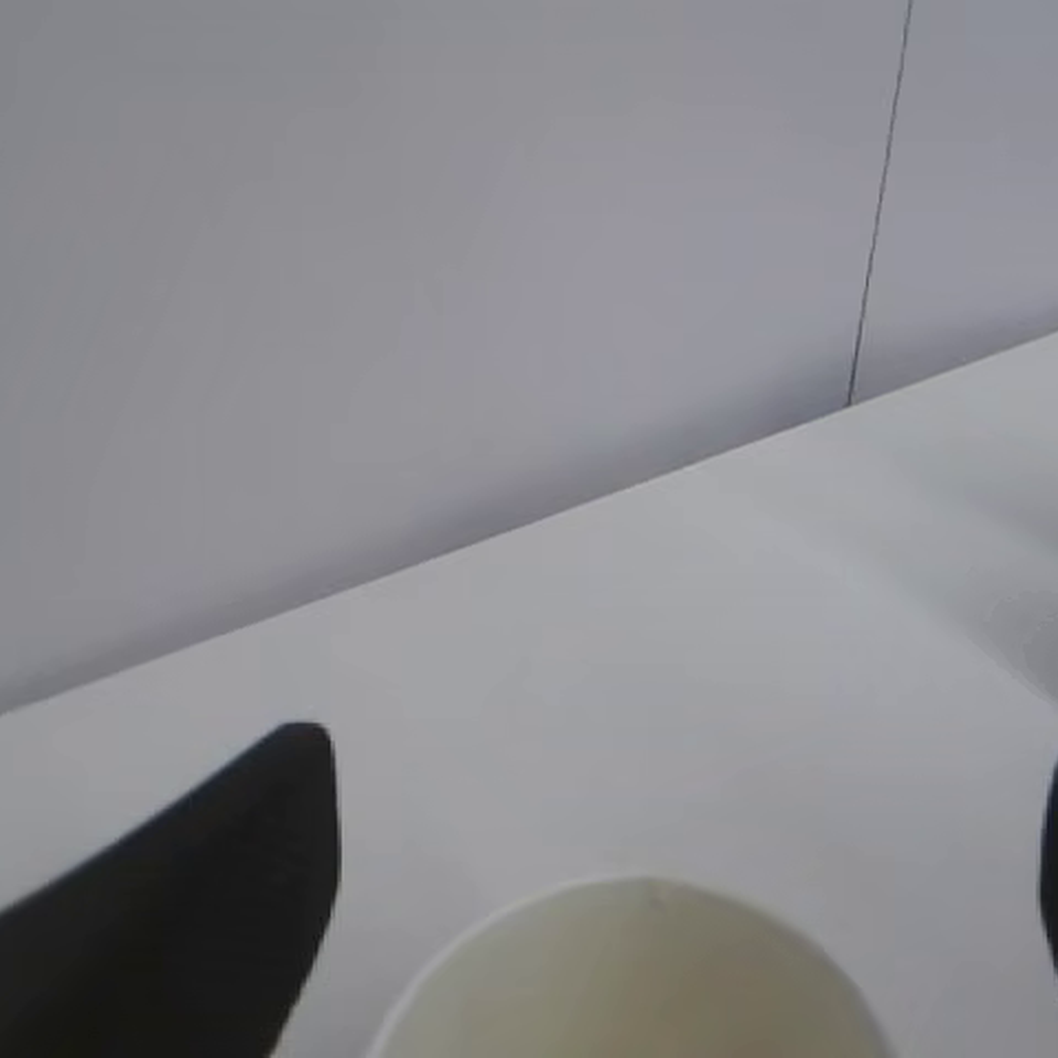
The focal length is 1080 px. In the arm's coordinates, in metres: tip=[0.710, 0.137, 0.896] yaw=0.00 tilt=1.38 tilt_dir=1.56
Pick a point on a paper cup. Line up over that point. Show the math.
Paper cup: at (622, 968)
Spot straight below the gripper: below the picture
Error right in the picture ≈ -0.009 m
Error up in the picture ≈ 0.014 m
Picture right, in the arm's axes = (cos(yaw), sin(yaw)) = (cos(0.00), sin(0.00)) = (1.000, 0.000)
Picture up, in the arm's axes = (-sin(yaw), cos(yaw)) = (0.000, 1.000)
Move = error right × picture right + error up × picture up = -0.009 × (1.000, 0.000) + 0.014 × (0.000, 1.000) = (-0.009, 0.014) m
Goal = tip + move = (0.710, 0.137) + (-0.009, 0.014) = (0.701, 0.151) m
Length of the move = √((-0.009)² + 0.014²) = 0.017 m
Lined up to begin with (within 0.02 m)? 0.017 < 0.02, so yes
